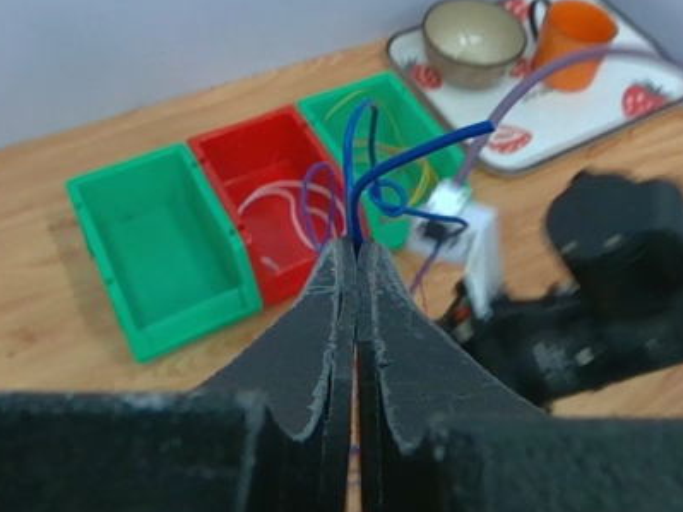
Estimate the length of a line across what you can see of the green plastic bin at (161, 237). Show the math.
Real size: about 18.3 cm
Edges: (130, 160), (202, 334)
Size in pixels = sqrt((202 - 130)^2 + (334 - 160)^2) = 188 px
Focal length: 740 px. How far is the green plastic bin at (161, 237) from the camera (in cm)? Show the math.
Distance from the camera = focal length * real size / size in pixels = 740 * 18.3 / 188 = 72.0 cm
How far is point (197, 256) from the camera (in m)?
0.738
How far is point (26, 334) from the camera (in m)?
0.669
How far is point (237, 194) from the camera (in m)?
0.788
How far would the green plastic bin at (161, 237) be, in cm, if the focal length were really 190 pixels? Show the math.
Distance from the camera = focal length * real size / size in pixels = 190 * 18.3 / 188 = 18.5 cm
